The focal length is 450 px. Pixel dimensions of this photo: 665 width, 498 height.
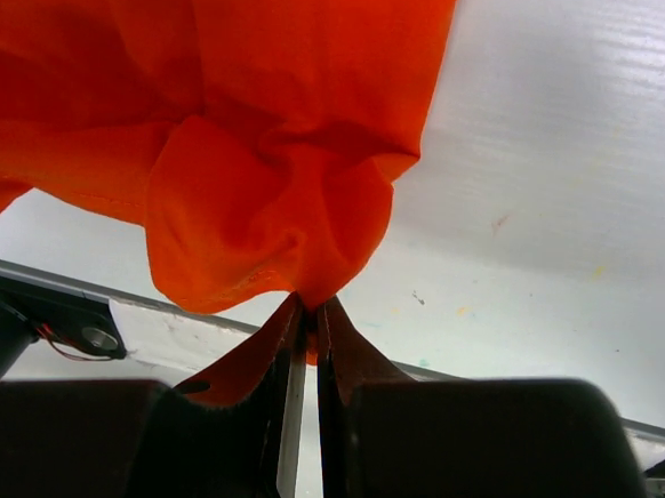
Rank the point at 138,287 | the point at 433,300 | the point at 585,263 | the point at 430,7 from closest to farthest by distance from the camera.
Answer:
1. the point at 430,7
2. the point at 585,263
3. the point at 433,300
4. the point at 138,287

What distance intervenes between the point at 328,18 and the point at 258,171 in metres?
0.059

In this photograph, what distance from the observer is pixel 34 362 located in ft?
1.444

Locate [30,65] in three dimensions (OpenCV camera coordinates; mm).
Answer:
(-123, -75, 180)

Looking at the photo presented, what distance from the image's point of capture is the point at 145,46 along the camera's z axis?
170 millimetres

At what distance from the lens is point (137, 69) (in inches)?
7.00

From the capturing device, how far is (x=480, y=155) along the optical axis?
183 millimetres

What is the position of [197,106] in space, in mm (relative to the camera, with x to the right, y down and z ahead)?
(-56, -59, 184)

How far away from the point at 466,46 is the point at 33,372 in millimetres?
508

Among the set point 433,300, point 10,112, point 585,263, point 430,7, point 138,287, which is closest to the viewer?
point 430,7

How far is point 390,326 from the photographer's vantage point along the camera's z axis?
275 mm

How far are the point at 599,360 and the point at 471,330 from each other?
7.4cm

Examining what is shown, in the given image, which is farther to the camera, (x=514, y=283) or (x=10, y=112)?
(x=514, y=283)

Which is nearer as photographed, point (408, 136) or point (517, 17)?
point (517, 17)

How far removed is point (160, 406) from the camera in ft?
0.107

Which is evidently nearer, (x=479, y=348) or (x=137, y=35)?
(x=137, y=35)

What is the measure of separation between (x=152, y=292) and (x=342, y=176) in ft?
0.635

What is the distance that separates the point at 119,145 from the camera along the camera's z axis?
0.172 m

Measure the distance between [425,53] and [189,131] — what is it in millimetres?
92

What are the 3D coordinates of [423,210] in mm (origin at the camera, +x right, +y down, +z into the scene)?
(42, -18, 210)

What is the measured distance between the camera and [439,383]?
0.111 feet

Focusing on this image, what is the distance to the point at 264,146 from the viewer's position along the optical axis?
17.8 centimetres

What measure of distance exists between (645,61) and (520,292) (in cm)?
12.2
